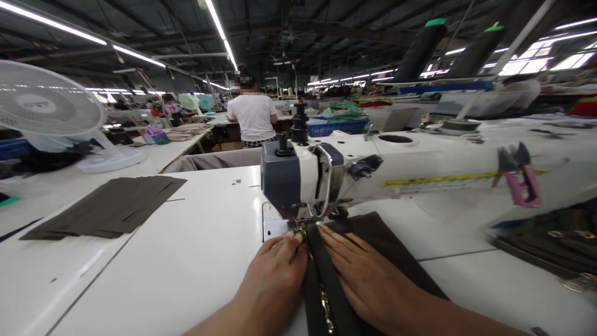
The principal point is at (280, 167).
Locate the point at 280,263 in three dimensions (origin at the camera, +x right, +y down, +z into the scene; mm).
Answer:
(0, 149, 171)

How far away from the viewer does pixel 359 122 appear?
1.367 metres

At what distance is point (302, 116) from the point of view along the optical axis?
137mm

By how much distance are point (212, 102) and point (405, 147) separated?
176.65 inches

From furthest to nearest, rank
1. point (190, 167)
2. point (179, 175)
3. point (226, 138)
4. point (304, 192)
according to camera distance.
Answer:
point (226, 138) → point (190, 167) → point (179, 175) → point (304, 192)

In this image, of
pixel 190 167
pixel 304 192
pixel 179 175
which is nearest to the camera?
pixel 304 192

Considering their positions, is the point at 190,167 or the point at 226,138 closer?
the point at 190,167

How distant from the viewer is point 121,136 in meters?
1.044

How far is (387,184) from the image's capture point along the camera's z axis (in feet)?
0.472

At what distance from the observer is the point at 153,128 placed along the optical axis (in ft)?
3.196

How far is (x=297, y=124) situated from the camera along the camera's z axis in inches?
5.63

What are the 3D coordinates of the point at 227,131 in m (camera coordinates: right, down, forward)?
(-0.809, -0.746, 2.228)

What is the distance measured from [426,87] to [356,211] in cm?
51.6

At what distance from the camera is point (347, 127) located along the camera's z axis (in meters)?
1.445

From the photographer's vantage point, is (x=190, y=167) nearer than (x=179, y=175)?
No

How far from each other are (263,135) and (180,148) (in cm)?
69.5

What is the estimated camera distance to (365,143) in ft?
0.466

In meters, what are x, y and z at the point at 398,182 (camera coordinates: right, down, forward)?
(0.117, 0.018, 0.143)

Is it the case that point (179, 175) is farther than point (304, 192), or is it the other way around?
point (179, 175)

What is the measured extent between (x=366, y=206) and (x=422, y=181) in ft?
0.637

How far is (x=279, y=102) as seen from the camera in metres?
1.647

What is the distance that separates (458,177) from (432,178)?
1.13 inches

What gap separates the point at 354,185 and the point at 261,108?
1.293 m
